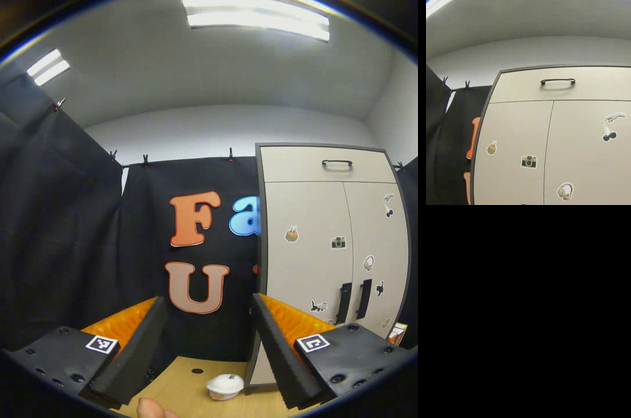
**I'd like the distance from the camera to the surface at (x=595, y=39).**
209.4 cm

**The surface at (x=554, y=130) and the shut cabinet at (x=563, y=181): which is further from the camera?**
The surface at (x=554, y=130)

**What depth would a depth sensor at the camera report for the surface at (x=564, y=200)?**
36.5 cm

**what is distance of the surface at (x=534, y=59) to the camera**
216.7 cm

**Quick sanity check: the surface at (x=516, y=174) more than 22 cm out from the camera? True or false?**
True

